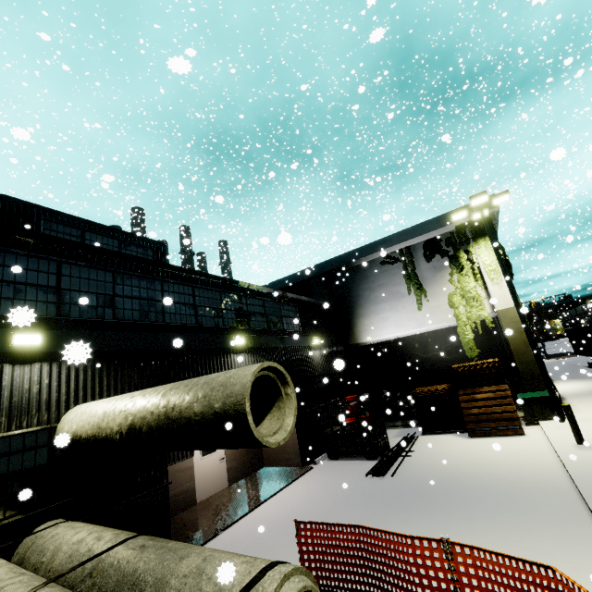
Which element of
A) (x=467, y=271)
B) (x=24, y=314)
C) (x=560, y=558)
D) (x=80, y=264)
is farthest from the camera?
(x=467, y=271)

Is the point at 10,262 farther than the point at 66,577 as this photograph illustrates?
Yes

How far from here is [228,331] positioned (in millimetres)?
10984

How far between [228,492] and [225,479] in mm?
679

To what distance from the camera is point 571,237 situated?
9156mm

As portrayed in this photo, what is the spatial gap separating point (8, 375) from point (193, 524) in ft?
21.1

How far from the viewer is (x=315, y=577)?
4.86 metres

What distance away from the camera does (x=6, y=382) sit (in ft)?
18.8

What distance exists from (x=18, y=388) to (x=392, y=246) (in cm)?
1702

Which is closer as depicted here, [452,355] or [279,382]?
[279,382]

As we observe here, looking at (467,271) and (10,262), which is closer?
(10,262)

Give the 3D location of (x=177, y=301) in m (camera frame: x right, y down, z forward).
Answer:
(-3.89, 0.17, 9.68)

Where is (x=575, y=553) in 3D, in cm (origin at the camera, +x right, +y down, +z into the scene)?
(469, 431, 496)

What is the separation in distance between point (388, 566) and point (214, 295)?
903 centimetres

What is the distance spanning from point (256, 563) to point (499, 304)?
15998mm

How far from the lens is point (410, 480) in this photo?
911cm

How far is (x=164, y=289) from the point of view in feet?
30.9

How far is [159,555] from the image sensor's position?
11.8 ft

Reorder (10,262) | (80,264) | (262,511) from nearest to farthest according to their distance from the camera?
(10,262) < (80,264) < (262,511)

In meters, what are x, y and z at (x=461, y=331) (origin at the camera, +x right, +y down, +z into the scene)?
(8.88, 1.92, 15.92)

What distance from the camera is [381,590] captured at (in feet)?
14.3

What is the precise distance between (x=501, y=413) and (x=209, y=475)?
12.2 meters

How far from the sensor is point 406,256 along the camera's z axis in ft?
59.1
